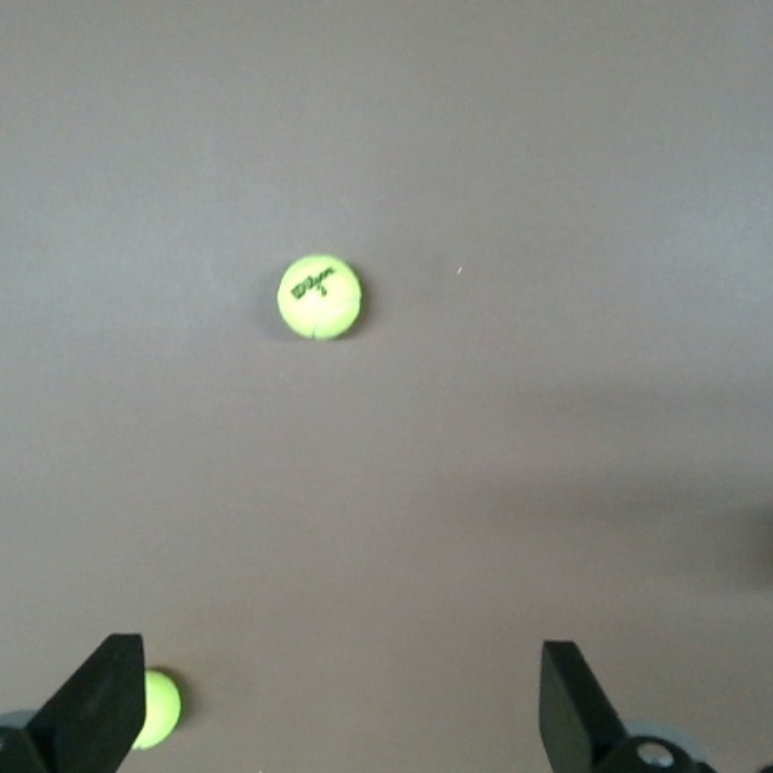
[request] Estimate how much forward motion is left before the fingertips draw level with the tennis ball seen at (320, 287).
[reply] Still 390 mm.
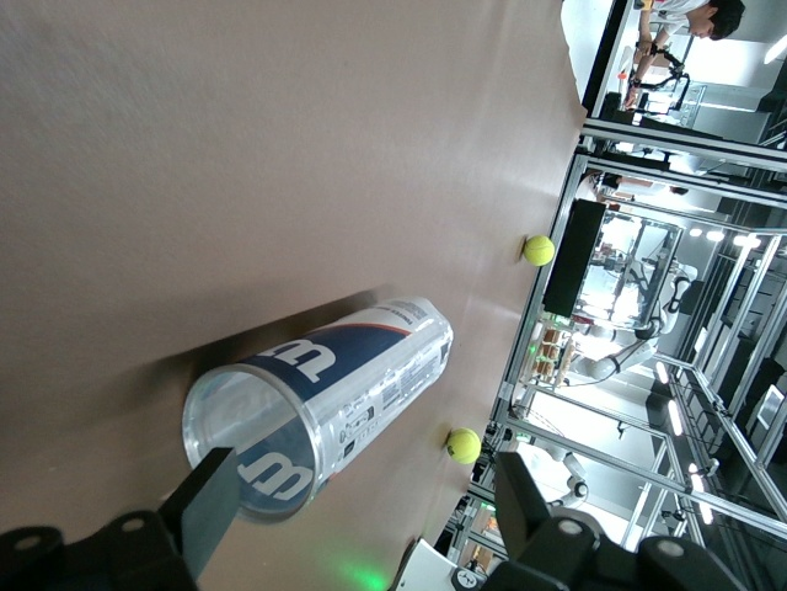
[request] Estimate how much forward motion is left before the fingertips draw level with the can.
[reply] Still 43 mm.
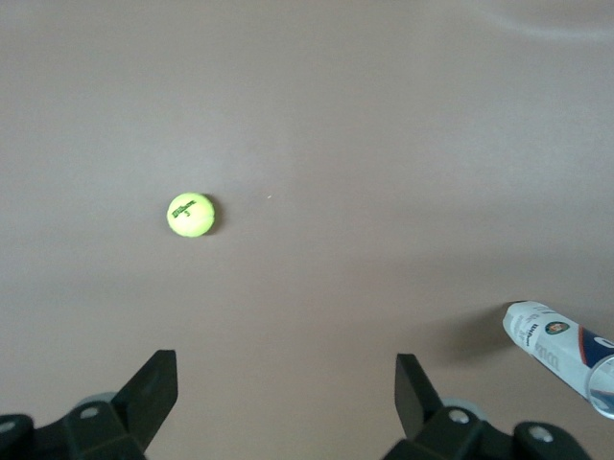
[request] Estimate how much forward motion is left before the fingertips draw level with the tennis ball.
[reply] Still 395 mm.
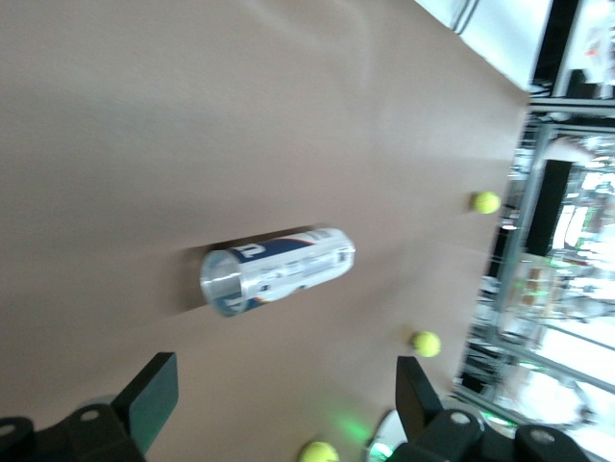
[request] Estimate how much forward motion is left before the fingertips draw level with the can.
[reply] Still 231 mm.
